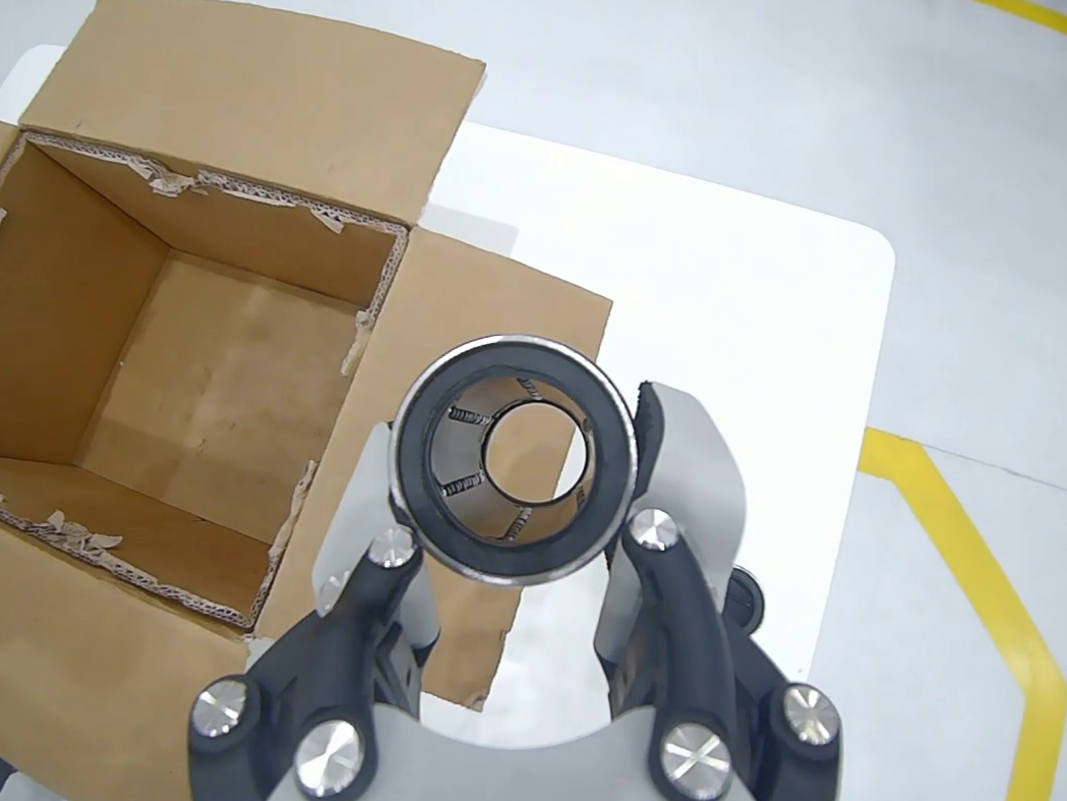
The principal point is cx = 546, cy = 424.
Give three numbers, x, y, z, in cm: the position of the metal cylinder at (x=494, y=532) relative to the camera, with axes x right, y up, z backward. (-0.8, -2.3, -10.1)
